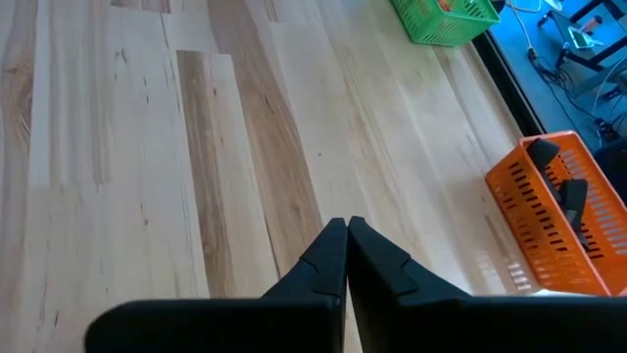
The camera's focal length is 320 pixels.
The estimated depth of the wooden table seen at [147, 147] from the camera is 21.3 centimetres.
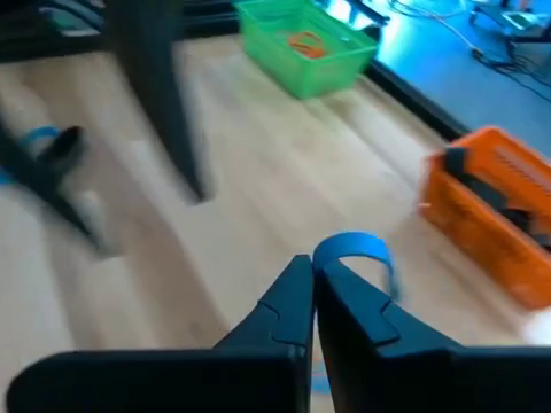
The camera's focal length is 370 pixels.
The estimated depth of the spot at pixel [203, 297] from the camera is 25.9 centimetres.
